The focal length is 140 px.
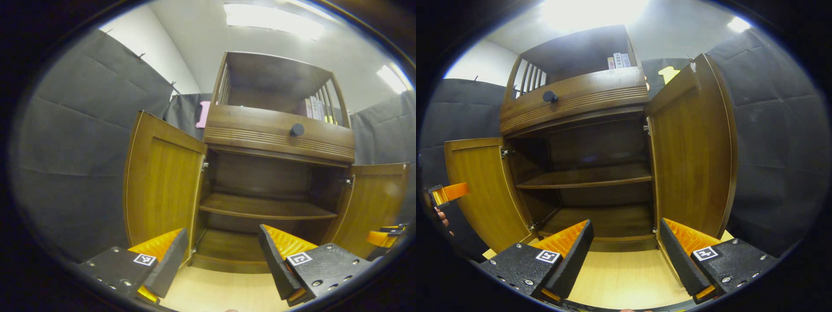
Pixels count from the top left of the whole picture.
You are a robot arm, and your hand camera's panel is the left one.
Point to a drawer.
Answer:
(280, 135)

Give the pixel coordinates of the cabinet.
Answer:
(271, 173)

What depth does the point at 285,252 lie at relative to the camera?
0.221 feet

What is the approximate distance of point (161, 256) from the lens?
0.07m

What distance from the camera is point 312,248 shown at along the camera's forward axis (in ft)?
0.20

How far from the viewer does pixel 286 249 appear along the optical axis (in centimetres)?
7.1

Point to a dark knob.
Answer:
(297, 129)
